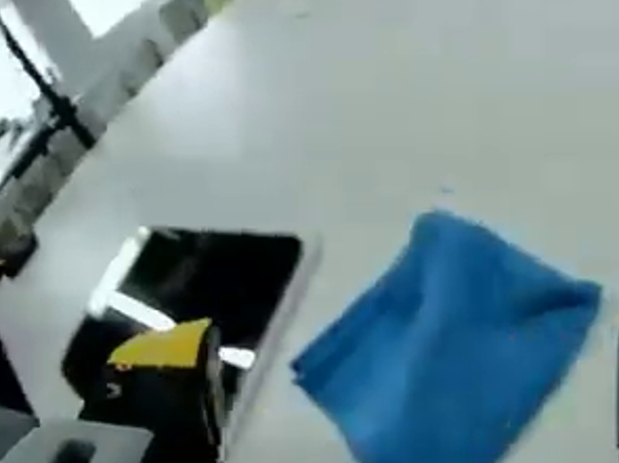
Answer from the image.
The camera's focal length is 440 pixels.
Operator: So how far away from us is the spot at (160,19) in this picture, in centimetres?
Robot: 418.2 cm
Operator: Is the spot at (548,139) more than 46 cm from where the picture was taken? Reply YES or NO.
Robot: NO
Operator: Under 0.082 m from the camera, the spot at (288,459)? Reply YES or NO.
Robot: NO
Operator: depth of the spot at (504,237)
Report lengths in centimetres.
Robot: 17.8 cm
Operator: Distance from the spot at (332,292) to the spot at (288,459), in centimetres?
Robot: 8.6 cm
